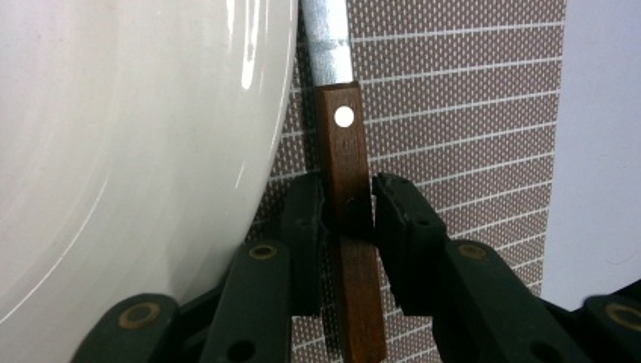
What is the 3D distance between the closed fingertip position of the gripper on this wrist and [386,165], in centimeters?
1.9

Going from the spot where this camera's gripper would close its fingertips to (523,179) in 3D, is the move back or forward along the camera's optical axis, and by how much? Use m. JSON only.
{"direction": "forward", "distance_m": 0.025}

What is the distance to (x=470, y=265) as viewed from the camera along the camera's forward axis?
0.208ft

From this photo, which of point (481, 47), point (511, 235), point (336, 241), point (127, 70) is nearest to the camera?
point (127, 70)

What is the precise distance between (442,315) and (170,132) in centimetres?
6.6

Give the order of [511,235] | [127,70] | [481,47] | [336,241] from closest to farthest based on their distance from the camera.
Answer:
[127,70]
[336,241]
[481,47]
[511,235]

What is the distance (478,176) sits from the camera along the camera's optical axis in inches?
5.08

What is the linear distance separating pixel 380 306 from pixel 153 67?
0.272ft

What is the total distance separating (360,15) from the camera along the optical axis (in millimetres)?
99

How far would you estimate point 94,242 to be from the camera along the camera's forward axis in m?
0.061

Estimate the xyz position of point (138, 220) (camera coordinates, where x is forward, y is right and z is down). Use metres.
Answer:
(0.061, -0.034, 0.007)

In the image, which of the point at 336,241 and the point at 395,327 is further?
the point at 395,327

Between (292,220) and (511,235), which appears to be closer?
(292,220)

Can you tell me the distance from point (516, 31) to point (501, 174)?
0.178 feet

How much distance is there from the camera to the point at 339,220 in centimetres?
8.8

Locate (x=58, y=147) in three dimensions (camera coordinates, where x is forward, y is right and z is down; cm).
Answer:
(6.3, -5.1, -0.7)

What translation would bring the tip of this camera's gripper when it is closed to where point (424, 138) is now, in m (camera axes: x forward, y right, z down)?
(0.004, 0.028, -0.022)

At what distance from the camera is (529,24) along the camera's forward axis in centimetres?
12.2

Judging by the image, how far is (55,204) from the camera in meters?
0.062

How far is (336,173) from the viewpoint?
8.5 centimetres

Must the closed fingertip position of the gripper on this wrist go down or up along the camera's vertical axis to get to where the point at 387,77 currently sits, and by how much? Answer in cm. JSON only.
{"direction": "up", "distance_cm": 4.0}

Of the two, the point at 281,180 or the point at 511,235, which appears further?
the point at 511,235

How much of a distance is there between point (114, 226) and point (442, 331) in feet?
0.226

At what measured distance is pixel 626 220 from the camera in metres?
0.170

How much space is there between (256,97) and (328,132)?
0.026m

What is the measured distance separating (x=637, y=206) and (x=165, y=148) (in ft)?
0.734

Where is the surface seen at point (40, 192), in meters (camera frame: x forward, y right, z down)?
(0.063, -0.054, 0.002)
